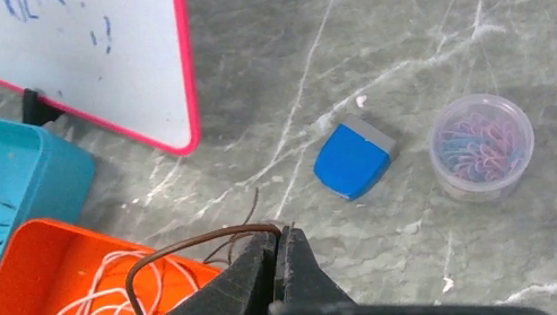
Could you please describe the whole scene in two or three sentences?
A grey marbled surface holds a small blue and grey object and a round clear container of pink and blue paper clips. On the left are part of a white board with a pinkish-red border, a blue container, and an orange container with a pale cable in it. Dark gripper parts and a brown cable are visible at the bottom.
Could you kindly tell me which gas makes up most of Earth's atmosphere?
Nitrogen makes up most of Earth's atmosphere.
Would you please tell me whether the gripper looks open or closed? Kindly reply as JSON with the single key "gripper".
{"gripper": "closed"}
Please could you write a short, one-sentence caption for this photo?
A robot gripper hovers over a grey marbled surface with small stationery items and colourful containers.
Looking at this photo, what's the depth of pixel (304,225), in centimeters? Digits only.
35.5
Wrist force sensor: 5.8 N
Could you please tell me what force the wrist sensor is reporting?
The wrist sensor is reporting a force of 5.8 N.
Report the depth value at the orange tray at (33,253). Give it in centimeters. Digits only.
37.1
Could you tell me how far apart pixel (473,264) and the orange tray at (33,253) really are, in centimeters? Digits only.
31.6
